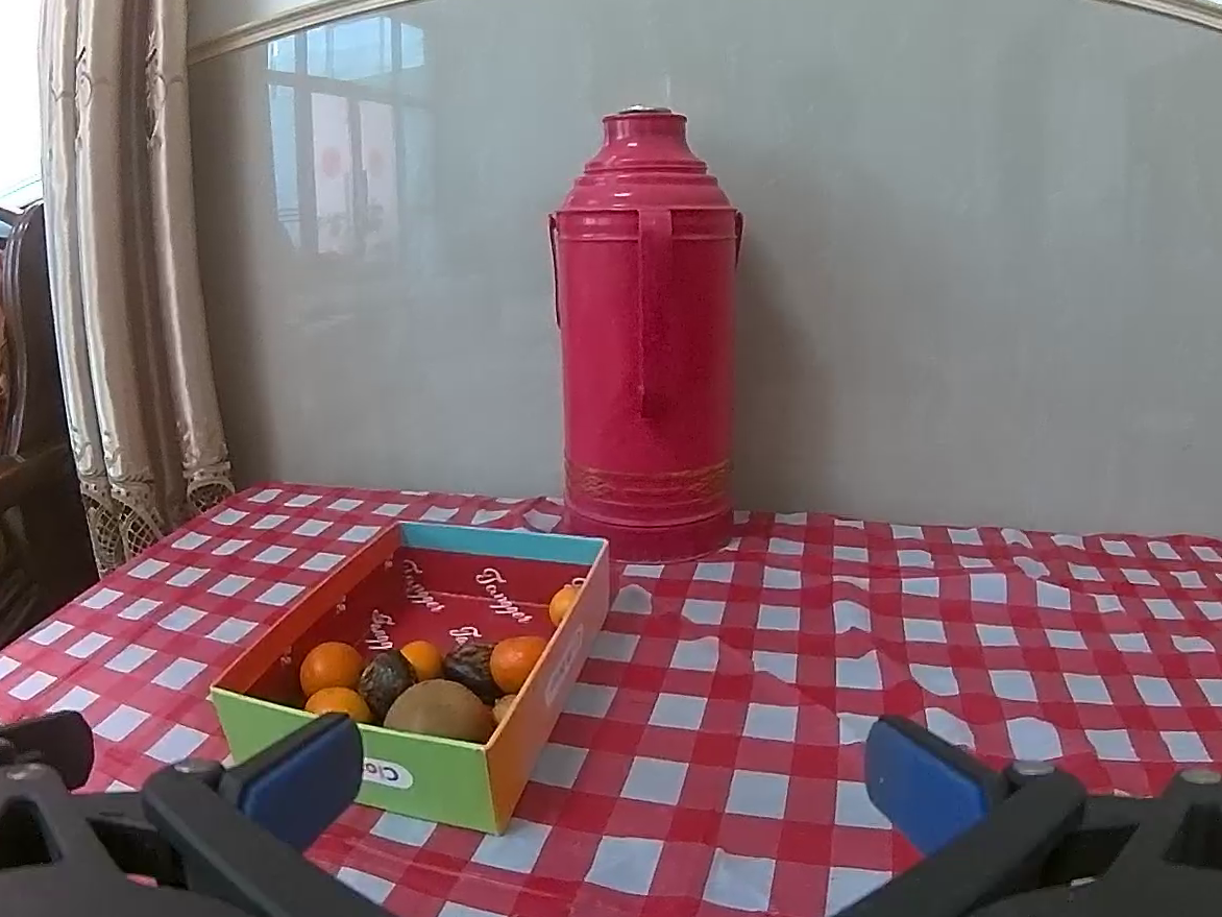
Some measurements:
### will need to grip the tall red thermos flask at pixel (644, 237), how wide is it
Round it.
14 centimeters

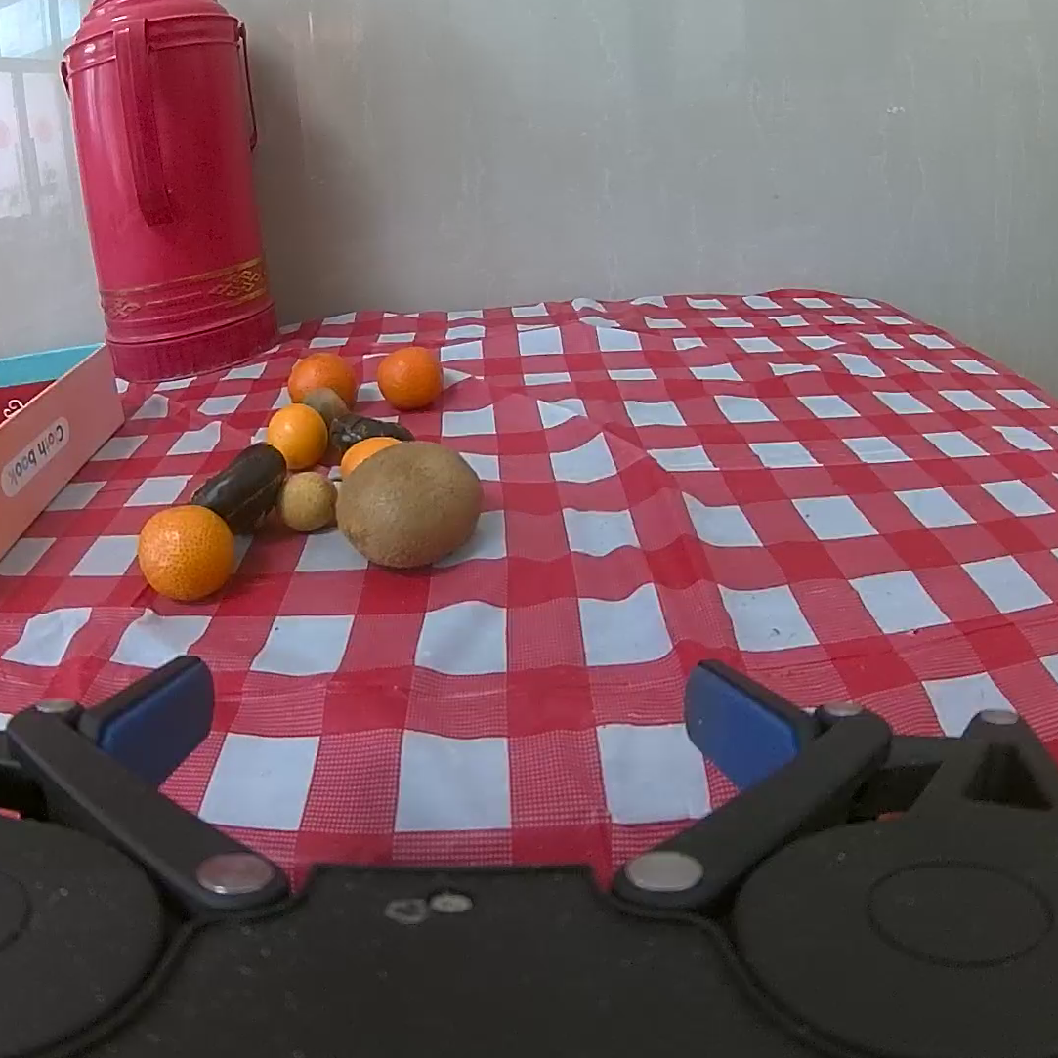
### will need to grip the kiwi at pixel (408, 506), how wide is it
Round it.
5 centimeters

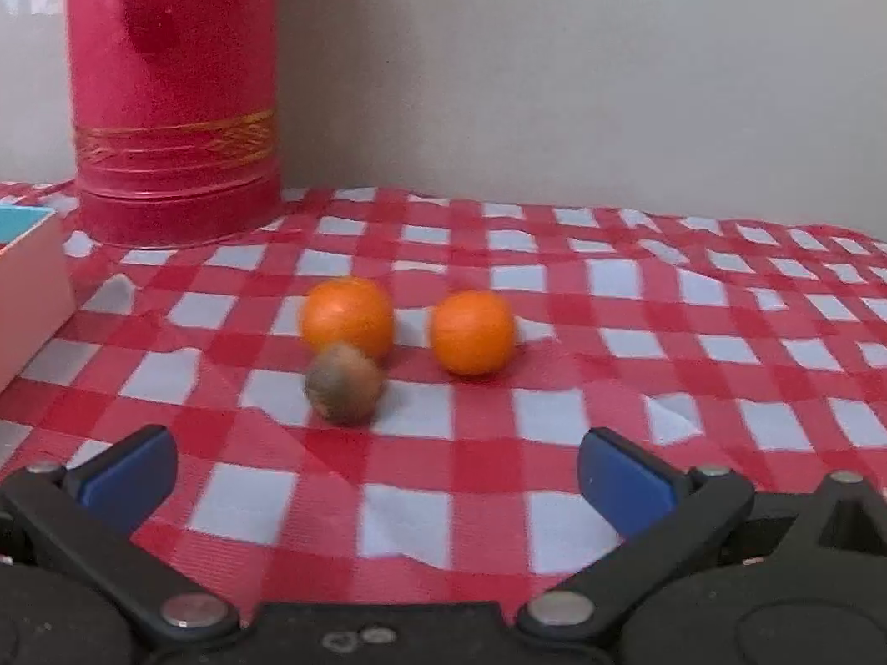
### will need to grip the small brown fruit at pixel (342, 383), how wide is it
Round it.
3 centimeters

